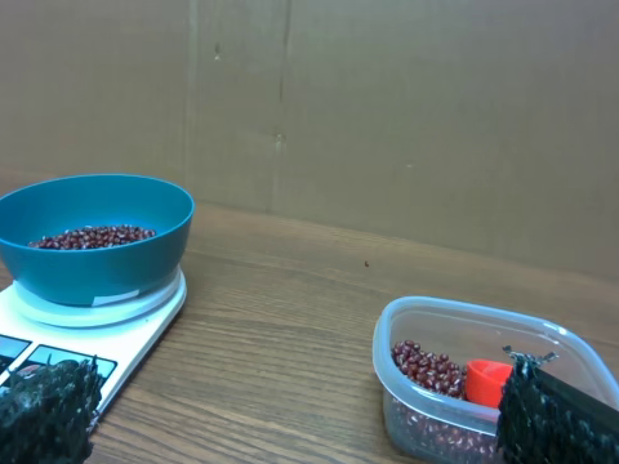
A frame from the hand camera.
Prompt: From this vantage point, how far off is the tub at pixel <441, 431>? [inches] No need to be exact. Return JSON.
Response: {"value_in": 10}

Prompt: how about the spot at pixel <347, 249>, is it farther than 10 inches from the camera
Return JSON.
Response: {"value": true}

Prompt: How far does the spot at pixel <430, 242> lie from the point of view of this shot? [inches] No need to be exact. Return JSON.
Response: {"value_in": 24}

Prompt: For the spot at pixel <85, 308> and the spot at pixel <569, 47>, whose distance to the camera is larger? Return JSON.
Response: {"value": "spot at pixel <569, 47>"}

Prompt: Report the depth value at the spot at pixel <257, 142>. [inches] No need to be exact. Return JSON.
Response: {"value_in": 24}

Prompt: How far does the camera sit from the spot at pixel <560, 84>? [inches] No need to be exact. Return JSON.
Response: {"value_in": 20}

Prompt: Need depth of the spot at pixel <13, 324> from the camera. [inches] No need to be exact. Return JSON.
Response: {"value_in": 13}

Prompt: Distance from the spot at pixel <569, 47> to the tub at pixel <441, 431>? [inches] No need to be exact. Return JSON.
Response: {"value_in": 19}

